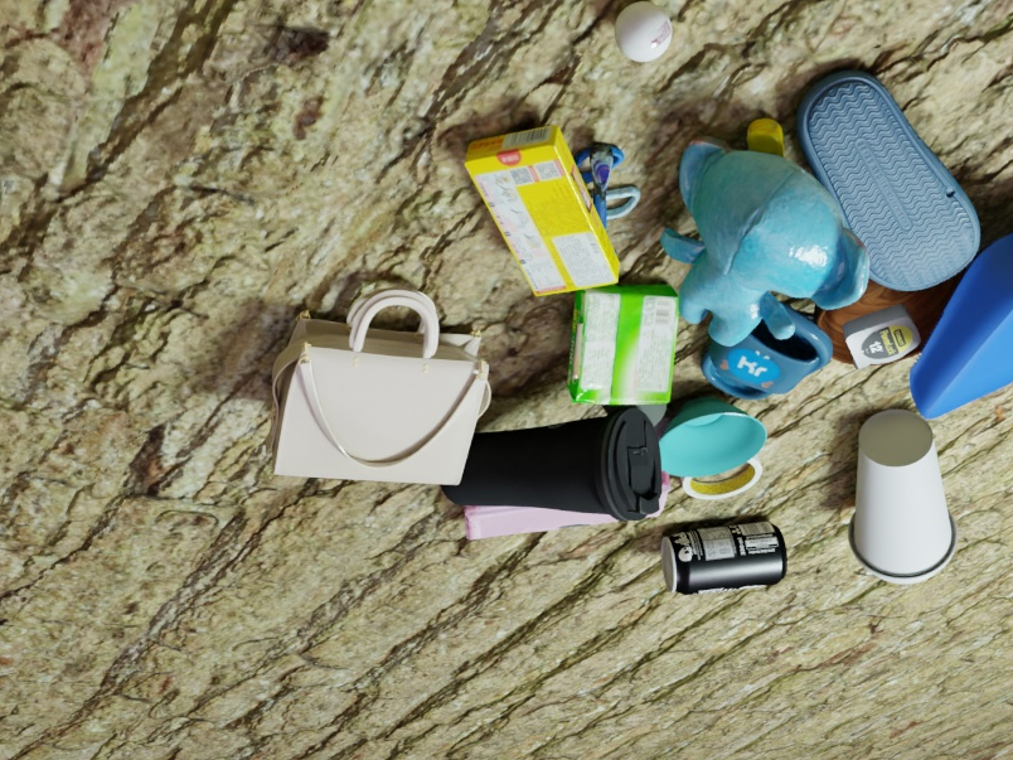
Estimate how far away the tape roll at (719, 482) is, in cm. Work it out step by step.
Edges: (681, 489), (762, 466)
Physical size across the line of sight ≈ 9.8 cm
Size in the image = √((762 - 681)² + (489 - 466)²) = 84 px
Focal length ≈ 1160 px
Distance from the camera = focal length × physical size / size in the image = 1160 × 9.8 / 84 = 135.3 cm
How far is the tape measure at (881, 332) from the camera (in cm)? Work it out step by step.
Edges: (848, 349), (915, 325)
Physical size across the line of sight ≈ 6.5 cm
Size in the image = √((915 - 848)² + (349 - 325)²) = 71 px
Distance from the camera = focal length × physical size / size in the image = 1160 × 6.5 / 71 = 106.2 cm
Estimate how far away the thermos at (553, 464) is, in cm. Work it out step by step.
Edges: (442, 487), (658, 508)
Physical size across the line of sight ≈ 21.2 cm
Size in the image = √((658 - 442)² + (508 - 487)²) = 217 px
Distance from the camera = focal length × physical size / size in the image = 1160 × 21.2 / 217 = 113.3 cm
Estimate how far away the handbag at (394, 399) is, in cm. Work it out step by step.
Edges: (271, 386), (491, 386)
Physical size across the line of sight ≈ 19.8 cm
Size in the image = 491 - 271 = 220 px
Distance from the camera = focal length × physical size / size in the image = 1160 × 19.8 / 220 = 104.4 cm
